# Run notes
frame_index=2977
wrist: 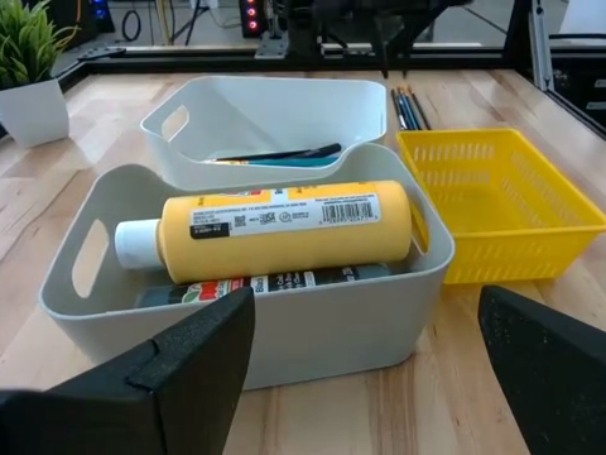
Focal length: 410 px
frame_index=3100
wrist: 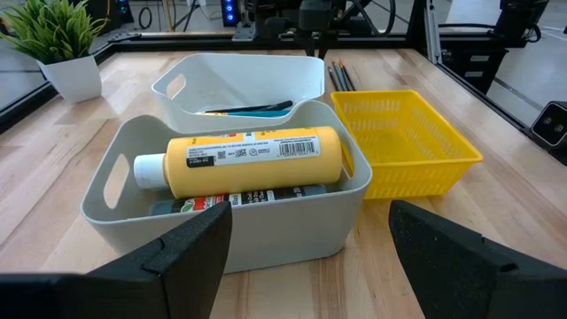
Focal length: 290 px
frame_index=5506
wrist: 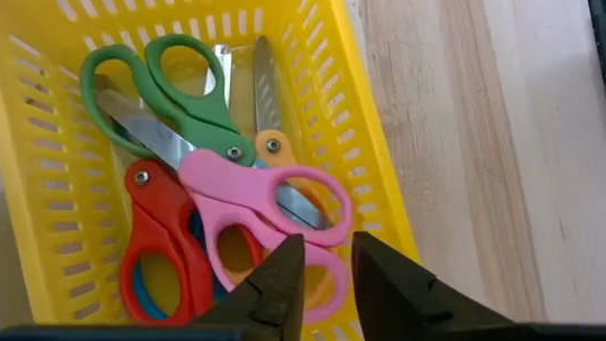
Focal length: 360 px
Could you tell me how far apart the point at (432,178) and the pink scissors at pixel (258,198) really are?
Approximately 102 millimeters

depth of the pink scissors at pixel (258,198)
Approximately 133 millimeters

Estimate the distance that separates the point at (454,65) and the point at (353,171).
Approximately 108 millimeters

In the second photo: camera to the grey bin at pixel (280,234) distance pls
Approximately 206 millimeters

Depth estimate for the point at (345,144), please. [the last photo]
Approximately 139 millimeters

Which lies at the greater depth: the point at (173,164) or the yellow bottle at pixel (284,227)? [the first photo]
The point at (173,164)

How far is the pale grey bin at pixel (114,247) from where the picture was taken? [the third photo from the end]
Approximately 247 millimeters

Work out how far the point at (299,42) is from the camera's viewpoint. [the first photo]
Approximately 680 millimeters

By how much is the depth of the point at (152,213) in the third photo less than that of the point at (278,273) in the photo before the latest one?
94 millimeters

